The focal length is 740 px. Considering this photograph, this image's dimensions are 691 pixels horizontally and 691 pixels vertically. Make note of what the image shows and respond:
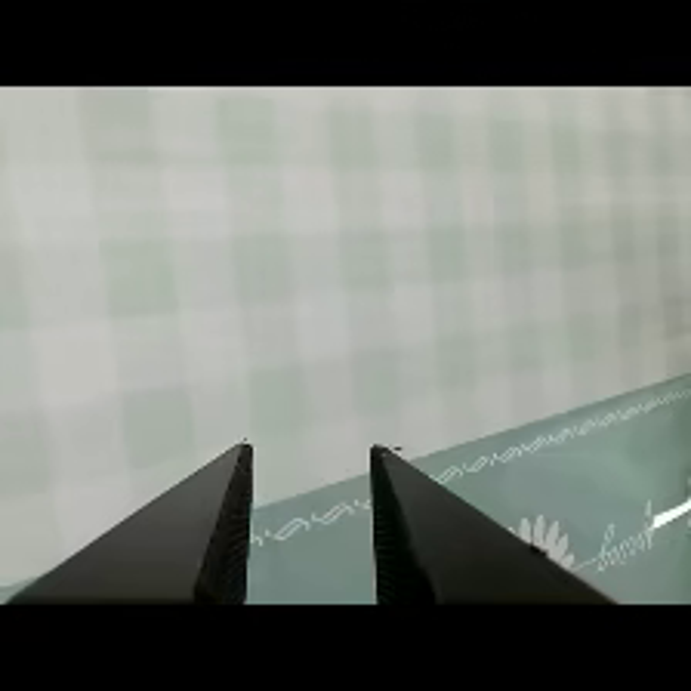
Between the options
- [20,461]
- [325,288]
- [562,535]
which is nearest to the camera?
[20,461]

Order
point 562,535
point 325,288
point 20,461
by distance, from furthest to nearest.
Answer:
point 562,535, point 325,288, point 20,461

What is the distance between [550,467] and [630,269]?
0.691 feet

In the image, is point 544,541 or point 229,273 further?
point 544,541

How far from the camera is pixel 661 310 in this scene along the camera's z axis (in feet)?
2.344

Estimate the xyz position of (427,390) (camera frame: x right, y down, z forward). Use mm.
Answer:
(74, 23, 520)

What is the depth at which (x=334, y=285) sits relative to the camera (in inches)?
18.52

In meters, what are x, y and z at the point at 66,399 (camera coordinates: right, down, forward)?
(-0.127, 0.021, 0.368)

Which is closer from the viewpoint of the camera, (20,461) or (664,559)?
(20,461)

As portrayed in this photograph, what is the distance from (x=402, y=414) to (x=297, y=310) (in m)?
0.111

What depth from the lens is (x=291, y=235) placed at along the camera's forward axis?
0.450 metres

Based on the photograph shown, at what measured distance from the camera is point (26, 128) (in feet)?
1.169

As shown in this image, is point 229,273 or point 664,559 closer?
point 229,273

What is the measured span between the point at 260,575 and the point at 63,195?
0.778 ft

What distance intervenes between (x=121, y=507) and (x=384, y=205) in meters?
0.257

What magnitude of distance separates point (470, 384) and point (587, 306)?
0.165 metres

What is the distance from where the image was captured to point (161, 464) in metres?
0.398

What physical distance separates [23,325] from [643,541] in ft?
1.927

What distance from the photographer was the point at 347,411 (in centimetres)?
47.5

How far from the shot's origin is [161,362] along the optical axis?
1.309 feet

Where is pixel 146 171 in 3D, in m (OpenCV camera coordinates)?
(-0.093, -0.099, 0.394)

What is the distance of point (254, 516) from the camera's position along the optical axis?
1.417ft

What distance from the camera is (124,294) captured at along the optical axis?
38.6 centimetres
